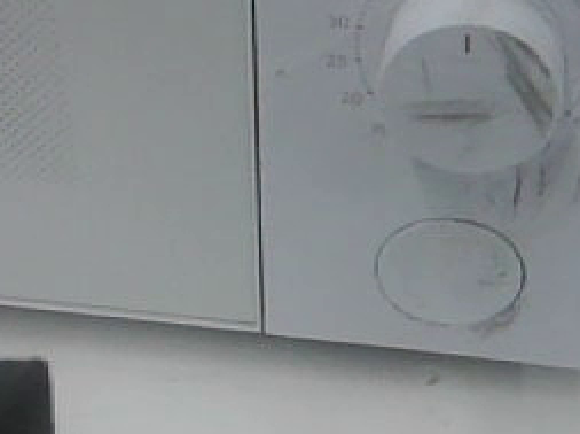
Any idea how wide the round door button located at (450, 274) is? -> 36 mm.
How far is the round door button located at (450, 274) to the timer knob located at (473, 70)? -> 73 mm.
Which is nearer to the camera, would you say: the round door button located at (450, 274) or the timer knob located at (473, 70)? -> The timer knob.
